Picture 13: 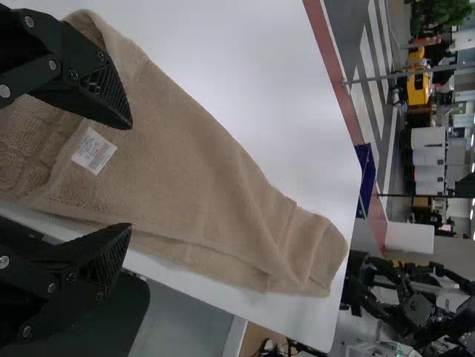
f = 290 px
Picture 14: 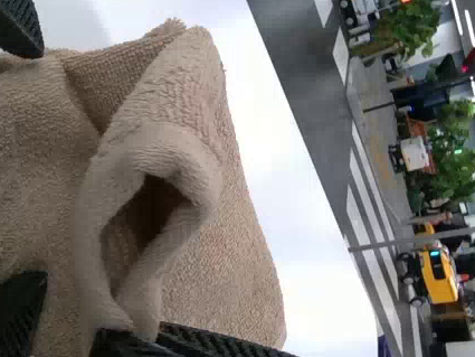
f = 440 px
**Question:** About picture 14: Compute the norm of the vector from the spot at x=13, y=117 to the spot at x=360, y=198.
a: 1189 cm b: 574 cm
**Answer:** b

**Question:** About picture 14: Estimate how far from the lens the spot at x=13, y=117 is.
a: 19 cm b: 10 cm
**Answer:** a

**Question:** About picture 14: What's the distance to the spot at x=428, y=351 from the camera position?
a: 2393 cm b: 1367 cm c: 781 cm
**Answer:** c

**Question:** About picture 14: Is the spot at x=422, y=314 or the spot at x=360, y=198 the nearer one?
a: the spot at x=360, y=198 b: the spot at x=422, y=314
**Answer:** a

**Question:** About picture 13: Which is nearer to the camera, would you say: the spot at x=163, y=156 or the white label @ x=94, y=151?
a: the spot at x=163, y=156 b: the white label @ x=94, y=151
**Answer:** b

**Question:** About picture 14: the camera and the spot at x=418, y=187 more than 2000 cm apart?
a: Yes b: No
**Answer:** b

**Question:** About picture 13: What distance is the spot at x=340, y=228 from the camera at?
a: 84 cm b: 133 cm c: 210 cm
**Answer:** a

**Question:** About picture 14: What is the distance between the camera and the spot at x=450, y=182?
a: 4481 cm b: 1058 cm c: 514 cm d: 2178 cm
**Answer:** b

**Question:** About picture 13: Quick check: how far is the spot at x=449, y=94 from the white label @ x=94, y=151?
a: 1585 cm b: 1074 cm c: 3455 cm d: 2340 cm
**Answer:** b

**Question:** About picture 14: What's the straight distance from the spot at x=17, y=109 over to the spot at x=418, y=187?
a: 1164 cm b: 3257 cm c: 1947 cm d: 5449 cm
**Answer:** a

